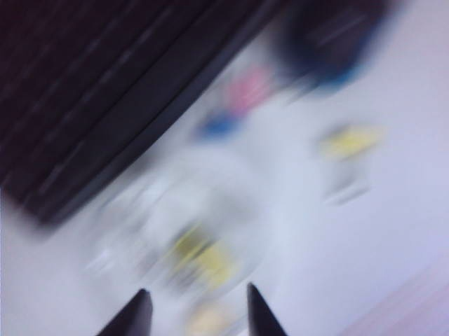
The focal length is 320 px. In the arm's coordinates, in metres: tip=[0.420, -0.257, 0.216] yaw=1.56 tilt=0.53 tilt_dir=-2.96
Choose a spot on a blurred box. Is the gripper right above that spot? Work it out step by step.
Blurred box: at (192, 245)
Going straight down, the gripper lands at: (237, 224)
Offset right in the picture ≈ -0.032 m
Offset up in the picture ≈ -0.015 m
Picture right, in the arm's axes = (cos(yaw), sin(yaw)) = (cos(1.56), sin(1.56)) = (0.011, 1.000)
Picture up, in the arm's axes = (-sin(yaw), cos(yaw)) = (-1.000, 0.011)
Move = offset right × picture right + offset up × picture up = -0.032 × (0.011, 1.000) + (-0.015) × (-1.000, 0.011) = (0.015, -0.032) m
New position = tip + move = (0.420, -0.257) + (0.015, -0.032) = (0.435, -0.289) m
Length of the move = √(0.015² + (-0.032)²) = 0.035 m
Lined up (within 0.02 m)? 0.035 ≥ 0.02, so no
